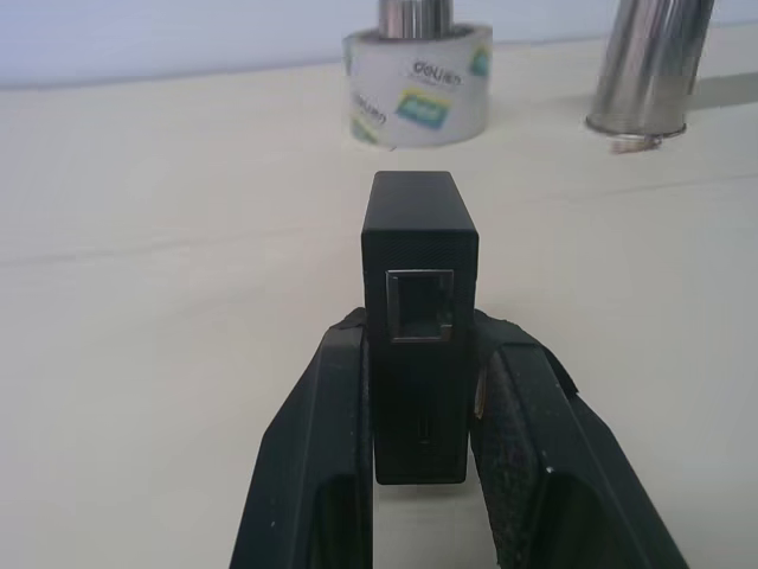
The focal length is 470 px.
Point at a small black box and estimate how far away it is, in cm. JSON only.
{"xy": [419, 240], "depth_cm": 7.8}
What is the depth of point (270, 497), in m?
0.059
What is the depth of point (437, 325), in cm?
8.2
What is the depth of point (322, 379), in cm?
6.9
